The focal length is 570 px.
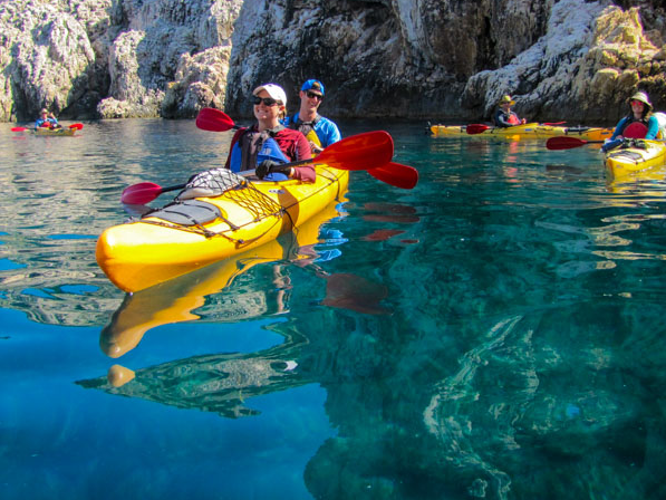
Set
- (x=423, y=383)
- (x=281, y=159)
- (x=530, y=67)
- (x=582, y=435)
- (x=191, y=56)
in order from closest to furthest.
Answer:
1. (x=582, y=435)
2. (x=423, y=383)
3. (x=281, y=159)
4. (x=530, y=67)
5. (x=191, y=56)

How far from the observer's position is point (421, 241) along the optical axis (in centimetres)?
463

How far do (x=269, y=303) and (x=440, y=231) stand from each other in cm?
221

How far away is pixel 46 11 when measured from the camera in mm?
46691

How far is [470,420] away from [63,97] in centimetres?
4950

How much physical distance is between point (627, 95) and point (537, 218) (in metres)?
13.2

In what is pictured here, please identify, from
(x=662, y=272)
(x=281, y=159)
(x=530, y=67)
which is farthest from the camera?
(x=530, y=67)

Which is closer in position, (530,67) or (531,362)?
(531,362)

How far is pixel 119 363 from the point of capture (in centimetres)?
250

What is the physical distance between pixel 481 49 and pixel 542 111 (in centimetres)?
575

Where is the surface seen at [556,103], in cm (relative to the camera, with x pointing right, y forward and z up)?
(703, 1765, 463)

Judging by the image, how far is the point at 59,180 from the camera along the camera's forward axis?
832cm

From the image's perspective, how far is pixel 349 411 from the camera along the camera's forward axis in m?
2.14

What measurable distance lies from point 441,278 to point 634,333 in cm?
120

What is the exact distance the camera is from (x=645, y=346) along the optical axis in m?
2.62

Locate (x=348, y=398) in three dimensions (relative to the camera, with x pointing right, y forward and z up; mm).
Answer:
(60, 2218, -573)

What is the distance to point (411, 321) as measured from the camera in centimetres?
294

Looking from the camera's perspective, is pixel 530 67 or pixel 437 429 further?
pixel 530 67

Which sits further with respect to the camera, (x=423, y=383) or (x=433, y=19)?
(x=433, y=19)

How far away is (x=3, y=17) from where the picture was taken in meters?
45.7

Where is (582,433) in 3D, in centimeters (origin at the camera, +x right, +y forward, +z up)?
(86, 198, -63)

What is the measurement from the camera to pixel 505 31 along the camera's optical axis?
21099 mm

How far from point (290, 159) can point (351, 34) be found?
25.7 meters
